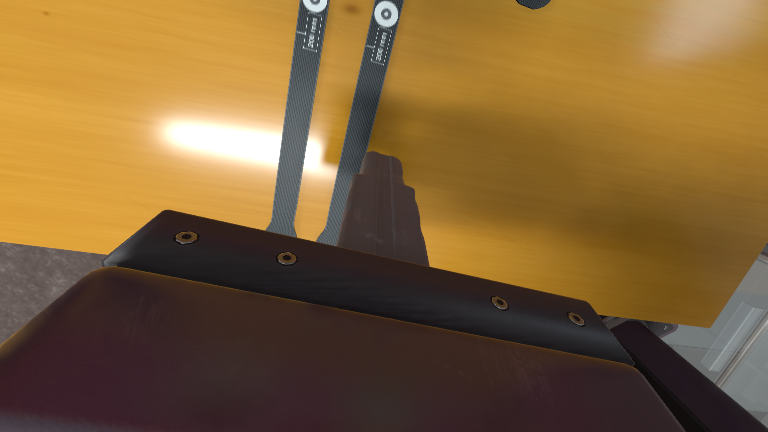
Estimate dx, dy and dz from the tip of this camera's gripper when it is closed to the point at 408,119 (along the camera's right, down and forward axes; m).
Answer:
(0.019, -0.037, 0.018)

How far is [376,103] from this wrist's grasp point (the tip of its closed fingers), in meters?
0.047

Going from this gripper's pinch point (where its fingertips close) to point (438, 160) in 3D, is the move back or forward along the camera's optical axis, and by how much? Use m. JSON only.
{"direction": "forward", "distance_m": 0.028}

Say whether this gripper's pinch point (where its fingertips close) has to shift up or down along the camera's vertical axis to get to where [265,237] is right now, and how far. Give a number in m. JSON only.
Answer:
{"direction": "down", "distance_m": 0.030}

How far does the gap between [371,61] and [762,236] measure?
0.328 meters

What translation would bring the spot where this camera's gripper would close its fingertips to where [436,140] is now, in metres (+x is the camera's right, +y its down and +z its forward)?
(0.038, -0.025, 0.024)

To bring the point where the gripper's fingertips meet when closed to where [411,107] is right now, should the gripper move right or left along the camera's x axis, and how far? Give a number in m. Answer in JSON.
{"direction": "right", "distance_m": 0.021}

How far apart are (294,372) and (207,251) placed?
3.2 centimetres

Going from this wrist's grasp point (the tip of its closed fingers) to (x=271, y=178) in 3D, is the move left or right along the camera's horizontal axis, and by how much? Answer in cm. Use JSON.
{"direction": "left", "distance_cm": 7.3}

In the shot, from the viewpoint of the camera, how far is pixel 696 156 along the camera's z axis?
0.220 meters

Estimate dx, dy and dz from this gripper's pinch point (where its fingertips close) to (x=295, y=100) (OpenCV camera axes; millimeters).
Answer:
(-52, -46, 10)

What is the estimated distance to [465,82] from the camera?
19.5 centimetres

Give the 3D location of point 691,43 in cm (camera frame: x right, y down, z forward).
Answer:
(19.0, -10.6, 19.3)

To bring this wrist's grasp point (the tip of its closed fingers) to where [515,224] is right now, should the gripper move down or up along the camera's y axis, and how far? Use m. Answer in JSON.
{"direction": "down", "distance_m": 0.032}

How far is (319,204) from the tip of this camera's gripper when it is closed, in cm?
5.8

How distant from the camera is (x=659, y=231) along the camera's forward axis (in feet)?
0.787

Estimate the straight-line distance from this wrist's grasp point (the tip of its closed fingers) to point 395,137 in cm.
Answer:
3.6

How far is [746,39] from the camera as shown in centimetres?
19.4

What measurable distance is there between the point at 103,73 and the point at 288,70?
0.354 ft

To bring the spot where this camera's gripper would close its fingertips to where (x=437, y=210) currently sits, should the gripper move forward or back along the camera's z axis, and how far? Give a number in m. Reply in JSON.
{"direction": "forward", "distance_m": 0.041}
